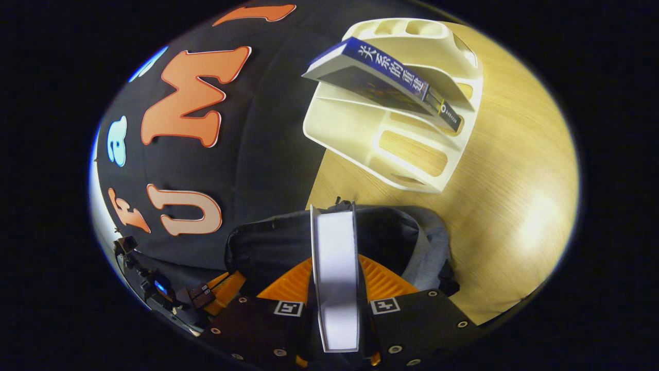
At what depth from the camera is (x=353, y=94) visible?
0.990ft

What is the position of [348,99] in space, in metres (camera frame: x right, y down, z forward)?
(0.038, -0.219, 0.306)

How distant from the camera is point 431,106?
16.0 cm

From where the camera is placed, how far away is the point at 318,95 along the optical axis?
11.12 inches

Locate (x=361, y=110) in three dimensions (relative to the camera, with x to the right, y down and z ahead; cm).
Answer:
(7.1, -20.5, 33.5)

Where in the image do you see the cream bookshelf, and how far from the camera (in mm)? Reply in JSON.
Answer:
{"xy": [411, 154], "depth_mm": 311}

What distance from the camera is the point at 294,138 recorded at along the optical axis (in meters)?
0.553

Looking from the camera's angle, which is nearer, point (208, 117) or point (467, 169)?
point (467, 169)

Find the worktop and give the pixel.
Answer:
(514, 170)

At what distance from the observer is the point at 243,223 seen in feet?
2.114

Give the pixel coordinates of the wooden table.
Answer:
[514, 206]

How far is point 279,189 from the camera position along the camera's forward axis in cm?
64.9

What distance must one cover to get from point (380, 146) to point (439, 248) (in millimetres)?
294

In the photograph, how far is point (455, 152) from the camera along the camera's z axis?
0.224m

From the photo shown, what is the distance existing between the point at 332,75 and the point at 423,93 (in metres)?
0.129

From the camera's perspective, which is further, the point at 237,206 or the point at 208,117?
the point at 237,206

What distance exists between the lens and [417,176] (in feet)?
0.977

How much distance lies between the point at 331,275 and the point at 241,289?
0.839ft

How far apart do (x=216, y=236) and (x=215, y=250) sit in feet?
0.436

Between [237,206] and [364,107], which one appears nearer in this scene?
[364,107]
